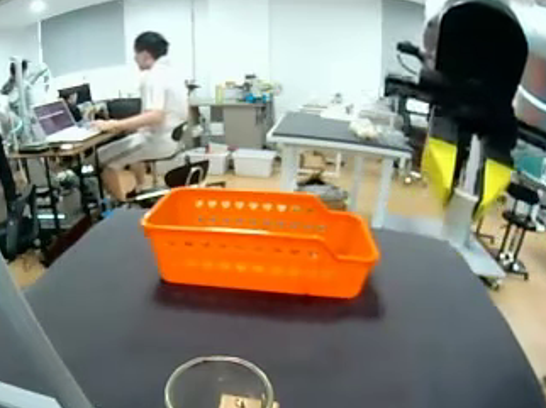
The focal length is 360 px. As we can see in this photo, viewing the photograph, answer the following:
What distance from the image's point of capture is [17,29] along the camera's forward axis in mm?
4452

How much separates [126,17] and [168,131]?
3719mm

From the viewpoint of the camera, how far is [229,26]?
4622mm

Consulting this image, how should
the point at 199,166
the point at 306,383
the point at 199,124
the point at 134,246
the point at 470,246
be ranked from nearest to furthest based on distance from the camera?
the point at 306,383 → the point at 134,246 → the point at 199,166 → the point at 470,246 → the point at 199,124

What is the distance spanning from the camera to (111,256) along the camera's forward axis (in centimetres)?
51.2

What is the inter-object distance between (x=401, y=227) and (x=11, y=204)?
235.7 cm

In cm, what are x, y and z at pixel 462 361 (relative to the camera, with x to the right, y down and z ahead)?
(22.8, 16.4, 35.0)

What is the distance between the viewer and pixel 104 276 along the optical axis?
45.9cm

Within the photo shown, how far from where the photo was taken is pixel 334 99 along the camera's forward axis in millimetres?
3698

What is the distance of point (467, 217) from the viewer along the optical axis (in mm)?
2213

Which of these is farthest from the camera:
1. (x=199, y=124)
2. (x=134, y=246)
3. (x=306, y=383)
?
(x=199, y=124)

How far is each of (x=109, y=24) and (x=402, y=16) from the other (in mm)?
4340

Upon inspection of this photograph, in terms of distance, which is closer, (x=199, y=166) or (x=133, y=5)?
(x=199, y=166)

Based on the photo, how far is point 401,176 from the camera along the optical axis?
4.137 m

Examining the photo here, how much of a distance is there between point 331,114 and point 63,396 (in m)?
2.680

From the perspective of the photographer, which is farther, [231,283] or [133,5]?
[133,5]

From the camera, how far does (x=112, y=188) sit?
2489mm

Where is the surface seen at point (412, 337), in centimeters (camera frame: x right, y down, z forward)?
(17.1, 14.8, 38.5)

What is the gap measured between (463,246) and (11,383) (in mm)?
2571

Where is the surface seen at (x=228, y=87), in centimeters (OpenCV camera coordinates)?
(-46.8, -137.9, 402.8)

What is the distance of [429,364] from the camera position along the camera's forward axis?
0.344 meters

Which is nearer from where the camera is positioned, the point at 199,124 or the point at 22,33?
the point at 199,124

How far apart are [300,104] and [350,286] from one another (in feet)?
16.167
